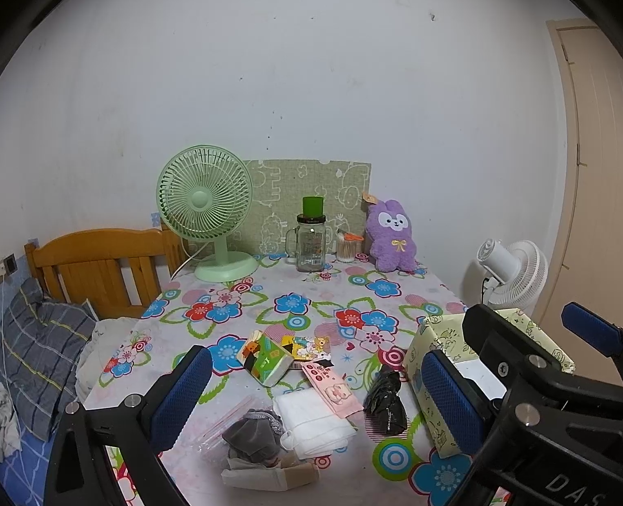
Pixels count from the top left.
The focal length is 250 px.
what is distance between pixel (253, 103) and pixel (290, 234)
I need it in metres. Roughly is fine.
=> approximately 0.41 m
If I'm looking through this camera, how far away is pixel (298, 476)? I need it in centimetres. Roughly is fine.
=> approximately 16 cm
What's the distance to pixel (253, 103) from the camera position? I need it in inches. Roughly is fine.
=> approximately 24 in
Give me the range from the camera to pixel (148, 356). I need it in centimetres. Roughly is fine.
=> approximately 32 cm
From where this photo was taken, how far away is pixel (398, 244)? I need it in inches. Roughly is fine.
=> approximately 25 in
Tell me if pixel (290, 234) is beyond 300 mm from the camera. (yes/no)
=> yes
